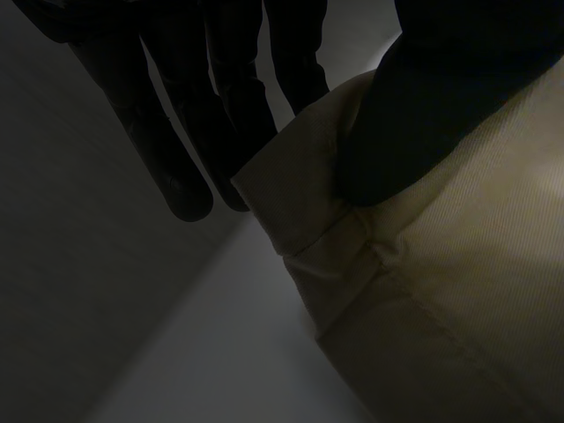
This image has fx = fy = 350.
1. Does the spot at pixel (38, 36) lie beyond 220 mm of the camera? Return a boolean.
true
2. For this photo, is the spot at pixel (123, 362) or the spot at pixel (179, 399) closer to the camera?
the spot at pixel (179, 399)
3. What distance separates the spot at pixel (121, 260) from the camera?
about 581 mm
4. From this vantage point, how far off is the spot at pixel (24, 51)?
about 520 mm
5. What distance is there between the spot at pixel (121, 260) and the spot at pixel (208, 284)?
about 153 mm
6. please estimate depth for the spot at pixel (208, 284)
about 571 mm
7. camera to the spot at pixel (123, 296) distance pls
about 581 mm
